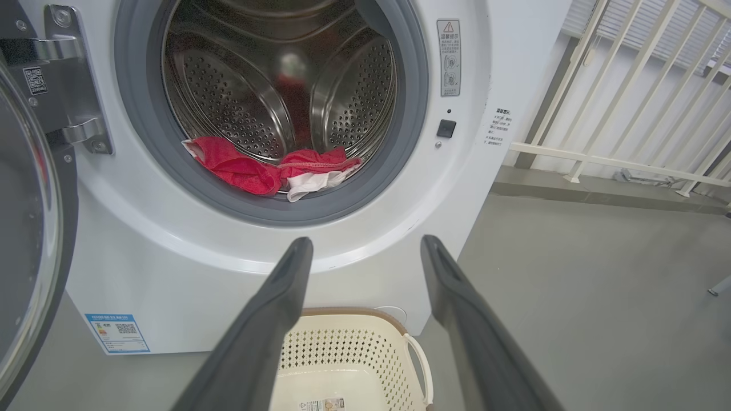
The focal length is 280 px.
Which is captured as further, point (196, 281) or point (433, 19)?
point (196, 281)

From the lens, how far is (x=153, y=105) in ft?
1.08

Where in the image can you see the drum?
[228, 103]

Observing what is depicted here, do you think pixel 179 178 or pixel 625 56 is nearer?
pixel 179 178

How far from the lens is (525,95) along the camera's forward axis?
0.37m

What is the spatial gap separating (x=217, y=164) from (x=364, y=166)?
21.1cm

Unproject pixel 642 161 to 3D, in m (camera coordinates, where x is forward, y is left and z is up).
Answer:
(1.467, -1.523, 0.317)

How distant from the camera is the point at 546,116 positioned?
134.7cm

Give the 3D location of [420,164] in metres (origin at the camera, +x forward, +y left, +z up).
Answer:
(0.412, -0.081, 0.081)

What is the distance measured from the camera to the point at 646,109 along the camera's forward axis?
51.64 inches

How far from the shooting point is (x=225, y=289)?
0.46 metres

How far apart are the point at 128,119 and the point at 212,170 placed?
0.11m

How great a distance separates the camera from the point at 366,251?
46.4cm

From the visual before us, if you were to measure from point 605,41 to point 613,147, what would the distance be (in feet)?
1.79

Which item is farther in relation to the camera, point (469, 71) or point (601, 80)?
point (601, 80)

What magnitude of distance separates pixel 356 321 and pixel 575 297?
0.82 meters

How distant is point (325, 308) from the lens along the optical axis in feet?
1.71

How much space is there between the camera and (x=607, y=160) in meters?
1.48
